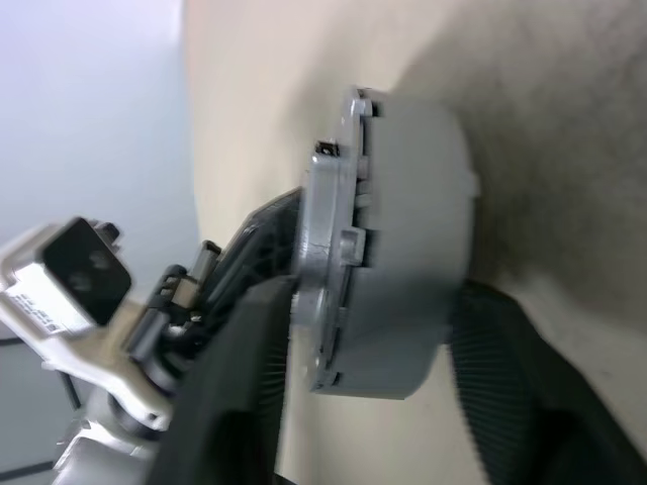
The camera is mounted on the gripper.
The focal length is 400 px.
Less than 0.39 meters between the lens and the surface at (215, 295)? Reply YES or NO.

YES

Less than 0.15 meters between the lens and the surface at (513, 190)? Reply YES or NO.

YES

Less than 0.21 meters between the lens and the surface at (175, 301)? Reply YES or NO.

YES

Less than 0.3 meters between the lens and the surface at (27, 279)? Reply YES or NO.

YES

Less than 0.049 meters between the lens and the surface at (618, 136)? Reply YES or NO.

NO

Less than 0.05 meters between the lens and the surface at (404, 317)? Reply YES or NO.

NO

